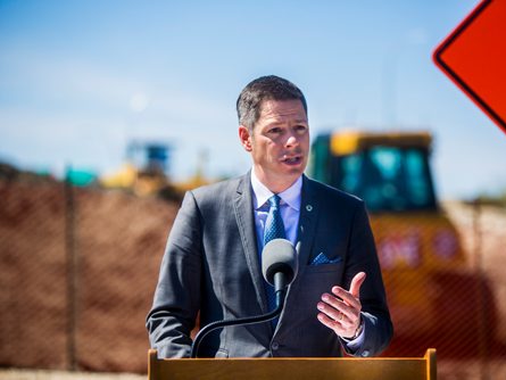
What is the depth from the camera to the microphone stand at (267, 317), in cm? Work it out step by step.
Edges: (191, 357), (288, 284)
True size across the line of sight: about 33.8 cm
Size in pixels = sqrt((288 - 191)^2 + (357 - 284)^2) = 121 px
Focal length: about 1390 px
Depth = focal length * true size / size in pixels = 1390 * 33.8 / 121 = 388.3 cm
